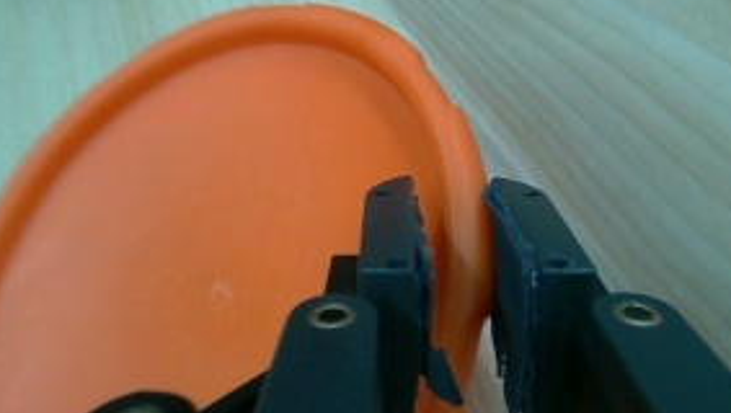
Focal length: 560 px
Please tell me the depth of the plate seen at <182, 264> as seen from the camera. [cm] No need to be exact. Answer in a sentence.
From the viewpoint of this photo, the plate seen at <182, 264> is 14 centimetres away.
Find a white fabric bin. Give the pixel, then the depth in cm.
I'd need a view that shows the white fabric bin, and this one doesn't.
